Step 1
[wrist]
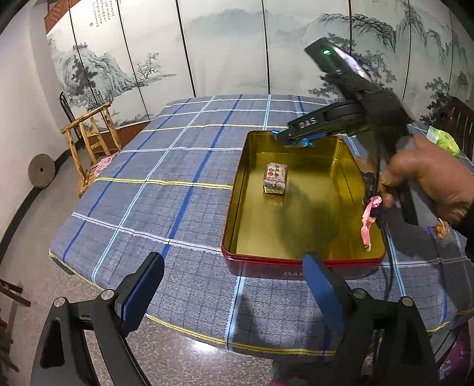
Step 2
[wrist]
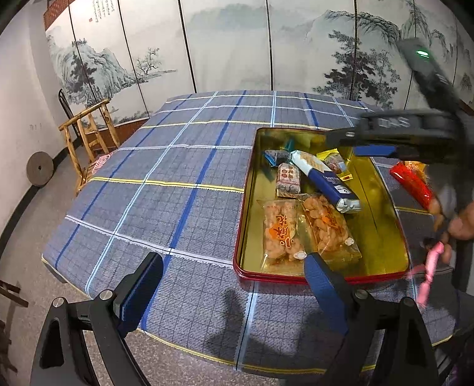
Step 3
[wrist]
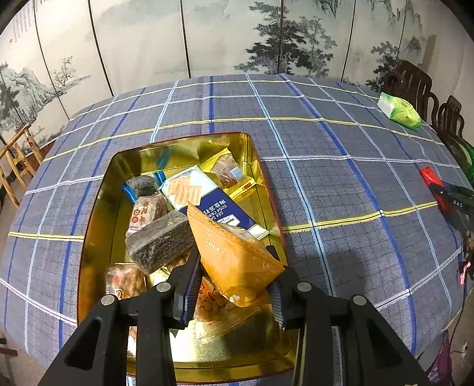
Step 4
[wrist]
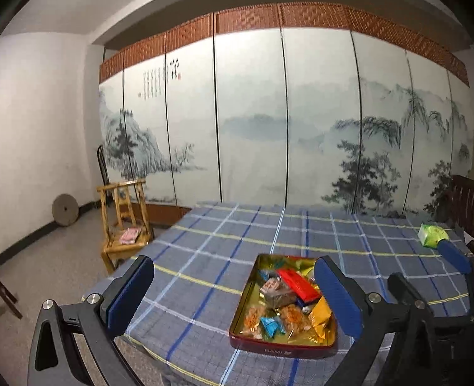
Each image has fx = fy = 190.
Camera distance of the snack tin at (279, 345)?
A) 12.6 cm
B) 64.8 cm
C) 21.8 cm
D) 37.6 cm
C

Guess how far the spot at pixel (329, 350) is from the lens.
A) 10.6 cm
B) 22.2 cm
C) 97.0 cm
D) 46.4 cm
B

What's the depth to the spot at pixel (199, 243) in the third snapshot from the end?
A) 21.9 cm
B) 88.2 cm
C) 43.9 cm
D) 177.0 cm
A

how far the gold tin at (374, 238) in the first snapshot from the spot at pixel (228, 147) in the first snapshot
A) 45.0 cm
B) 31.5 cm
B

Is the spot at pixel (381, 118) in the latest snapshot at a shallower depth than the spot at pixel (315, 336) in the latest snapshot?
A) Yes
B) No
B

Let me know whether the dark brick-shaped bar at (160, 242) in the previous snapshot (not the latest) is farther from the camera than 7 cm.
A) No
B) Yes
B

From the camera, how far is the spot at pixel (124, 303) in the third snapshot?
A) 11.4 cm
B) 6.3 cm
B

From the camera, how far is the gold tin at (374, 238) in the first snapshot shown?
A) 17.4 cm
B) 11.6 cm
A

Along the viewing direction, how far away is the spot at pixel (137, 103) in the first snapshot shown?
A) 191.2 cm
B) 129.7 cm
B

